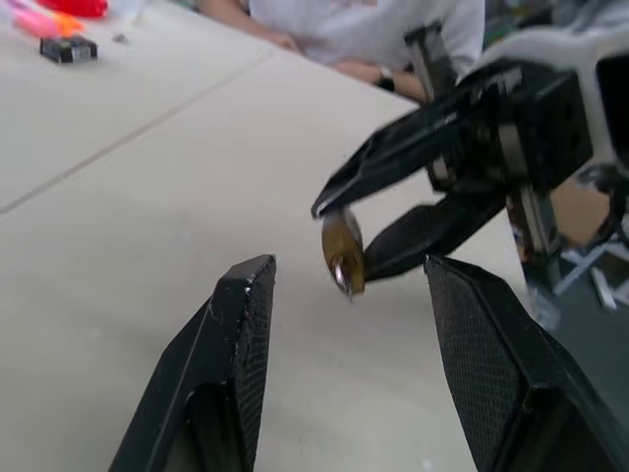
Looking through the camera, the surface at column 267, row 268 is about 4.1 in away.
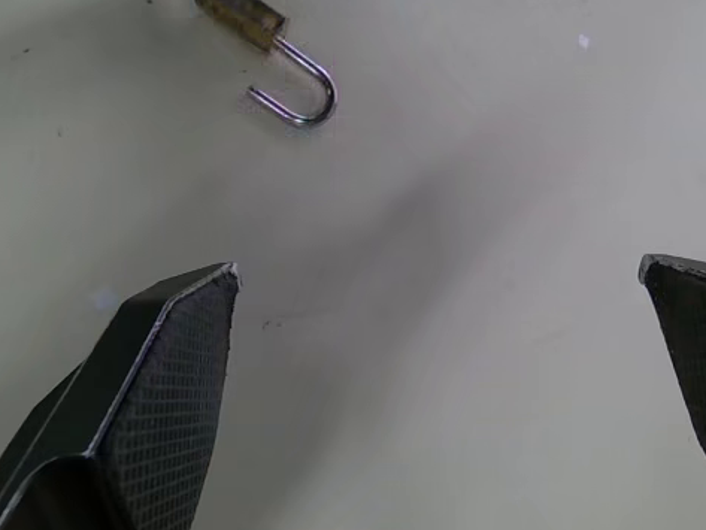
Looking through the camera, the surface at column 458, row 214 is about 6.3 in away.
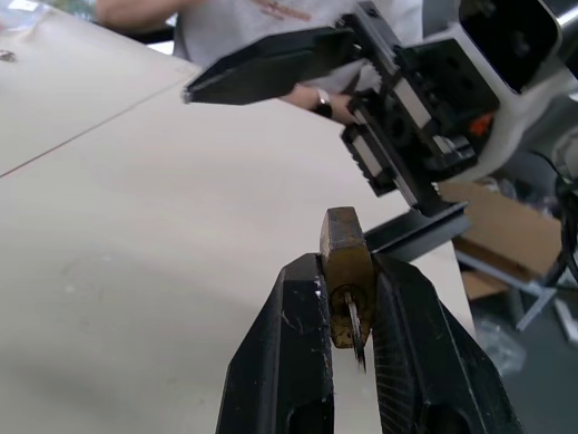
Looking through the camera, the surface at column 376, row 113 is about 6.8 in away.
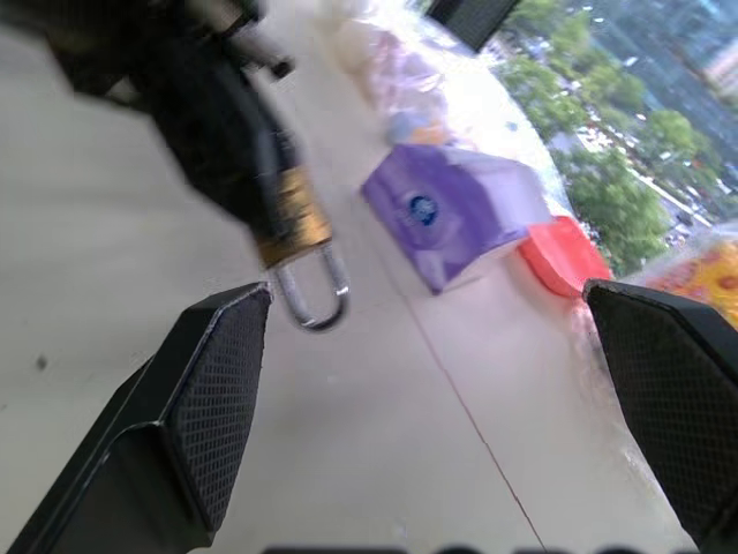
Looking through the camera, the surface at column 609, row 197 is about 39.4 in away.
